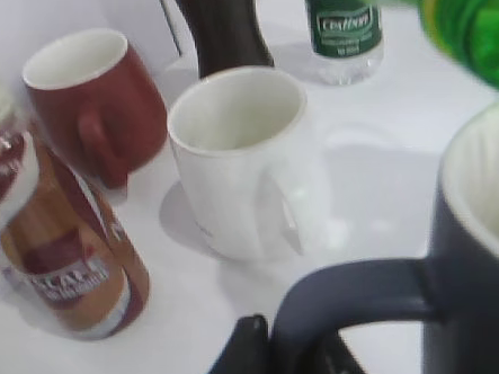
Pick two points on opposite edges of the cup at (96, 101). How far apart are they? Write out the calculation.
Real size ≈ 11.6 cm
Edge pixels: (61, 38), (134, 169)
Apparent size = √((134 − 61)² + (169 − 38)²) = 150 px
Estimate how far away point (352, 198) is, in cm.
36.5
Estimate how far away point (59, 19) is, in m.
0.459
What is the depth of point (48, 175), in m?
0.263
